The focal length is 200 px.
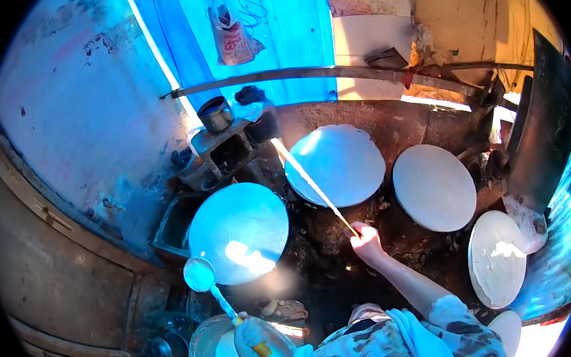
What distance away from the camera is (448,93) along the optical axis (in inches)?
25.19

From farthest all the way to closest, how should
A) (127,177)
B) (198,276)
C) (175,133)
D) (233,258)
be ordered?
1. (175,133)
2. (127,177)
3. (233,258)
4. (198,276)

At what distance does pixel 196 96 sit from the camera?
3.538 feet

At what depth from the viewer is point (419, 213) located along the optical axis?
21.65 inches

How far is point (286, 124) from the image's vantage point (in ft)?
3.672

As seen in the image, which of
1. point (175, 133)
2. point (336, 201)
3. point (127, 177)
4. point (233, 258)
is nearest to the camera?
point (233, 258)

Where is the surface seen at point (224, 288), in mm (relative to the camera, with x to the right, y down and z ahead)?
(-301, 536, 854)

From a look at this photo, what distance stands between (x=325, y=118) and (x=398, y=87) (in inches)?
16.52

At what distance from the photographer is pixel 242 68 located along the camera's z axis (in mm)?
871

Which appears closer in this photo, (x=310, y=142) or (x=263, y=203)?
(x=263, y=203)

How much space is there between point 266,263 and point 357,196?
365 mm

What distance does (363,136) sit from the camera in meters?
0.771

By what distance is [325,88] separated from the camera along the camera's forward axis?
88.5 centimetres

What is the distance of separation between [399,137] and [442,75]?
0.457m

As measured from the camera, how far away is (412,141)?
3.107ft

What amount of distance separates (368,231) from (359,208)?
0.327 m

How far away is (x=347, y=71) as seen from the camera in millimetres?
726

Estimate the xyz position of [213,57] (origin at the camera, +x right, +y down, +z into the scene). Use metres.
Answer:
(-0.356, -0.599, 0.822)

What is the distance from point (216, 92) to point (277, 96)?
13.82 inches

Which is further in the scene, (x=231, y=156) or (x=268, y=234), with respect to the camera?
(x=231, y=156)

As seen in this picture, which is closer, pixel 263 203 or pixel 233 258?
pixel 233 258

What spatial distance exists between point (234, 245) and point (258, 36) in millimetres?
831

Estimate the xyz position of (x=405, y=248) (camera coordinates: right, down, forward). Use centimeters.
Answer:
(54.0, 31.3, 75.6)
